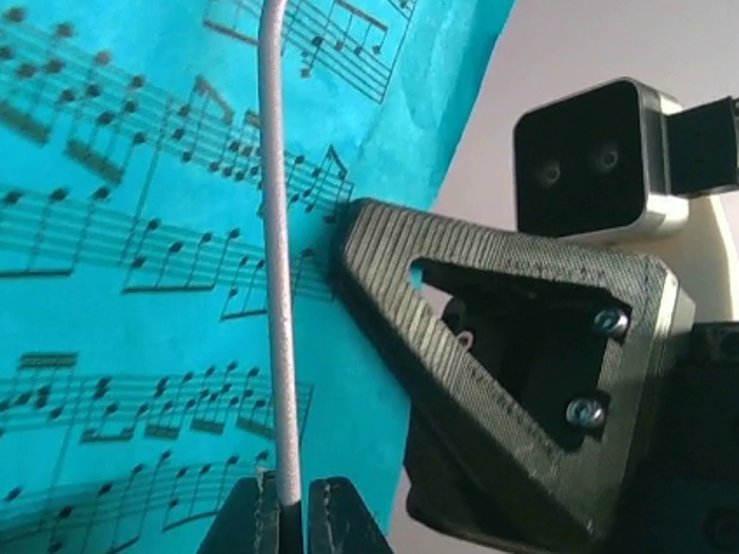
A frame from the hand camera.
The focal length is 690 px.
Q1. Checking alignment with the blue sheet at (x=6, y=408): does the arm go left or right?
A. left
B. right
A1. A.

